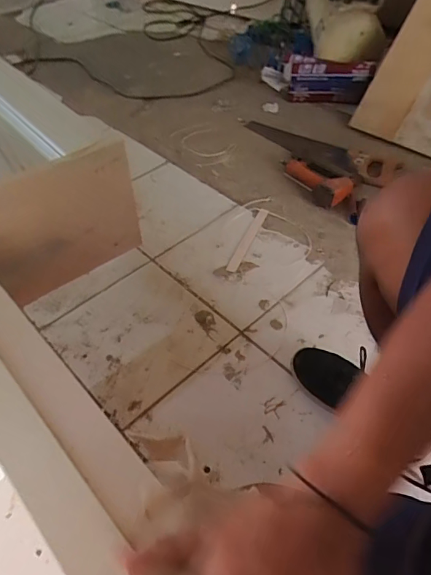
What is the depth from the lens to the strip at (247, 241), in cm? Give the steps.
Edge pixels: (264, 209), (229, 272)
Physical size across the view ≈ 18.1 cm
Apparent size = √((264 - 229)² + (272 - 209)²) = 72 px
Focal length ≈ 430 px
Distance = focal length × physical size / apparent size = 430 × 18.1 / 72 = 108.1 cm
